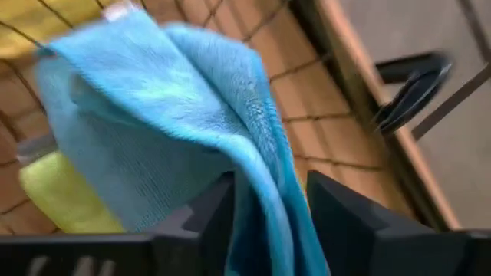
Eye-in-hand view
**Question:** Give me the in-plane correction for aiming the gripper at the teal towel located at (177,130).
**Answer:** 4.0 centimeters left and 2.2 centimeters up.

